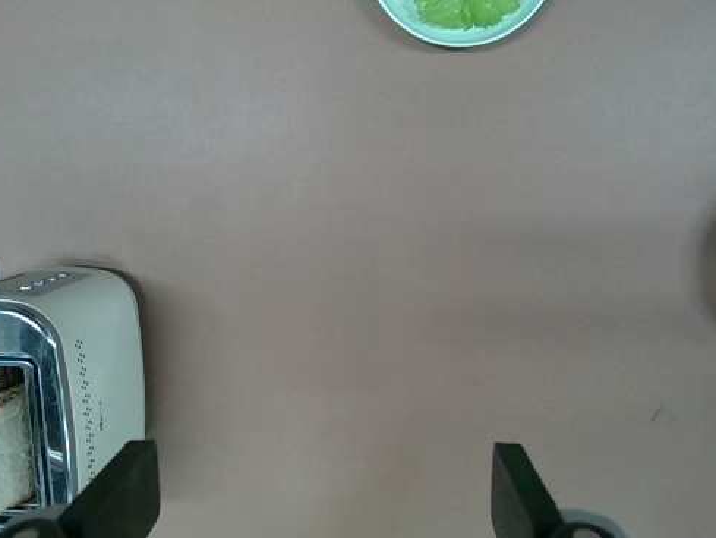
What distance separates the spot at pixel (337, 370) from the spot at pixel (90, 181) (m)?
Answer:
Around 0.351 m
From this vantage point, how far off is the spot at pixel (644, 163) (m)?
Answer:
Around 0.605 m
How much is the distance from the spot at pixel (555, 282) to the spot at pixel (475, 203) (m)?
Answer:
Around 0.128 m
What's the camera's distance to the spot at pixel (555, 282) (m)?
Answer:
Around 0.633 m
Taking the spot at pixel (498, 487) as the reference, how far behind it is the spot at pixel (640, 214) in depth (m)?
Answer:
Around 0.472 m
